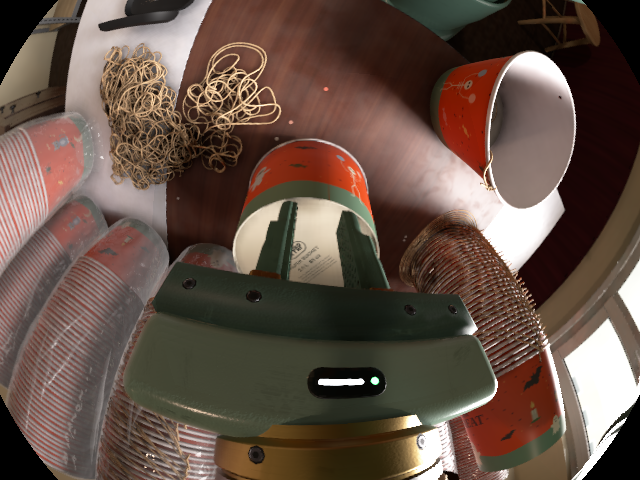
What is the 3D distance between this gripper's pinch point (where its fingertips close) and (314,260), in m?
0.063

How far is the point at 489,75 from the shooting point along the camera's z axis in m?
0.103

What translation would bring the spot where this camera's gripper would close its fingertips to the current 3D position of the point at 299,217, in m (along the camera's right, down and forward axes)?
(-0.015, -0.003, 0.022)

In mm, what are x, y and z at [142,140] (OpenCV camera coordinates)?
(-250, -140, 205)

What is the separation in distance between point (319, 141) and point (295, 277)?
0.170m

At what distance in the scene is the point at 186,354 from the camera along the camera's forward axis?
0.124 feet

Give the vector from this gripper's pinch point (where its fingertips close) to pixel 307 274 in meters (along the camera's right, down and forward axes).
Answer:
(-0.011, 0.051, 0.064)

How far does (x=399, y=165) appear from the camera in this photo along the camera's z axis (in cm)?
28.0

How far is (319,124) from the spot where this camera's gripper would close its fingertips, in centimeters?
16.0

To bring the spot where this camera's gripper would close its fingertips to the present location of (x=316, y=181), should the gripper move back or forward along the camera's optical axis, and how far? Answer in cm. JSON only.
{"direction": "forward", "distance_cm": 2.4}

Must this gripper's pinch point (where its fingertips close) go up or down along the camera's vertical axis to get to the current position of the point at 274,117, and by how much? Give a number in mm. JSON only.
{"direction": "up", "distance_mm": 139}

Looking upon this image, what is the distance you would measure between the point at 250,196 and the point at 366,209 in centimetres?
11.2

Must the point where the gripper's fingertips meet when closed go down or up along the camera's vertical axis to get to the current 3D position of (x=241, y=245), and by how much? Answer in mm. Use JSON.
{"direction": "down", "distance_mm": 21}

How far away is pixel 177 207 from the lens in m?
0.306

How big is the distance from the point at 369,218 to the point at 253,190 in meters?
0.116

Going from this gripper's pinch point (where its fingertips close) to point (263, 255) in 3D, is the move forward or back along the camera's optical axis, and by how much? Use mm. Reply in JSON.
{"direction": "back", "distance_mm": 60}

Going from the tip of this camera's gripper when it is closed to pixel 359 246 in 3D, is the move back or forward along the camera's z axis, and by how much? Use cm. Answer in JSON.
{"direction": "back", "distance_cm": 3.9}

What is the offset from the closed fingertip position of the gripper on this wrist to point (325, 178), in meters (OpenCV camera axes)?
(0.007, -0.039, 0.032)

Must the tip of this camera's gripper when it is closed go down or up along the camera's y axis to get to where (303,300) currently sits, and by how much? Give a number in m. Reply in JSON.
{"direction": "down", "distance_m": 0.033}

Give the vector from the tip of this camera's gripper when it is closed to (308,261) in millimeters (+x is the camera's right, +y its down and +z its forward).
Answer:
(-9, 36, 52)
